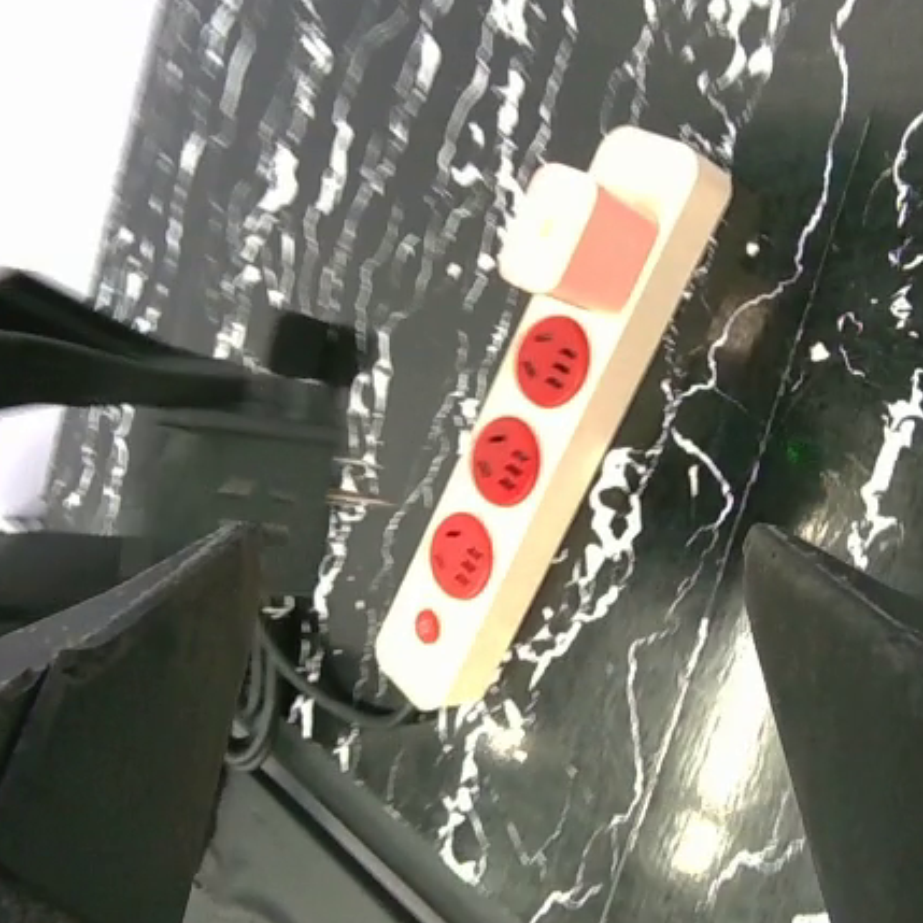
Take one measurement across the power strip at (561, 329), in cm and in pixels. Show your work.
Physical size ≈ 24.7 cm
Edges: (392, 678), (656, 137)
Size in the image = √((656 − 392)² + (678 − 137)²) = 602 px
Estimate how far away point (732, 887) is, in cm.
29.3
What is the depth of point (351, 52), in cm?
49.1
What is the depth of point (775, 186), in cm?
31.2
